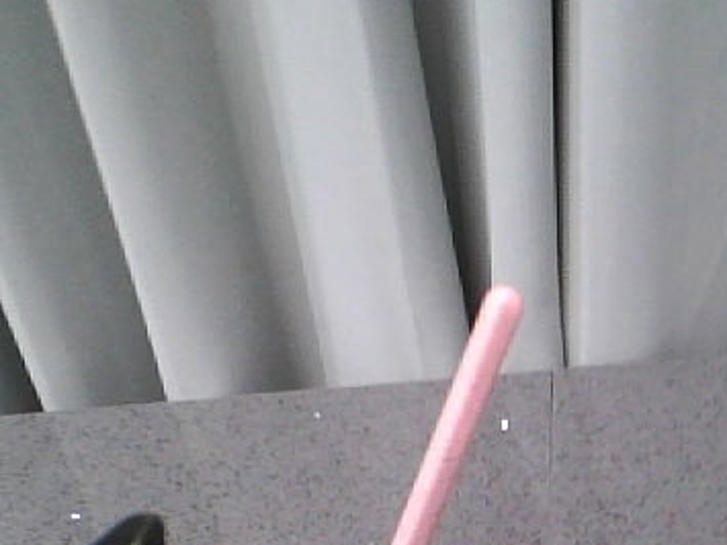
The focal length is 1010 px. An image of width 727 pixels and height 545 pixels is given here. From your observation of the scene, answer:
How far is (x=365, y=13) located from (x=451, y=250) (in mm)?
140

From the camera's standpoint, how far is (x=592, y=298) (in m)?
0.54

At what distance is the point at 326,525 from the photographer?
479 millimetres

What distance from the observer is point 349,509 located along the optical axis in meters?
0.49

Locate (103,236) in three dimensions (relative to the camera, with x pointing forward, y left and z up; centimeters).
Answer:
(61.1, 15.2, 2.1)

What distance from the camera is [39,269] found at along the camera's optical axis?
2.001 ft

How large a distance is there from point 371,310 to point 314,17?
0.17 meters

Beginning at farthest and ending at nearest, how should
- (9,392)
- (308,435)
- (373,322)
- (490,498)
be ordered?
(9,392)
(373,322)
(308,435)
(490,498)

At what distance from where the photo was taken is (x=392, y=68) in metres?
0.51

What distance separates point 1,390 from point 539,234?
361 millimetres

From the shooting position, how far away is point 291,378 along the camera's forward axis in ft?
2.13

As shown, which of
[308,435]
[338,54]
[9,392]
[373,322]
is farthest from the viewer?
[9,392]

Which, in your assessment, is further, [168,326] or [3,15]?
[168,326]

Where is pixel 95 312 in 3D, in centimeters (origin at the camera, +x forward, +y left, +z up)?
(63.1, 16.2, -2.5)

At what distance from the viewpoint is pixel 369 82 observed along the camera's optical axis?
0.51 metres

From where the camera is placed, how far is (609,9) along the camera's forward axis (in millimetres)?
468

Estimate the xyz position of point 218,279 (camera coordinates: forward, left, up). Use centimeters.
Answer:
(60.0, 8.4, -0.4)

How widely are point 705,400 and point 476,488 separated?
0.13 metres

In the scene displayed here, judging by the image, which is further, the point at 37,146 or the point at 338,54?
the point at 37,146

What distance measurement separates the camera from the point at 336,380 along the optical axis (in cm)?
62.5

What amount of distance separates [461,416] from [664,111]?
330 mm

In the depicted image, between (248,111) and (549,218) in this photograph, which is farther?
(248,111)

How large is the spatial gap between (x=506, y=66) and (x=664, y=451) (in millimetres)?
202
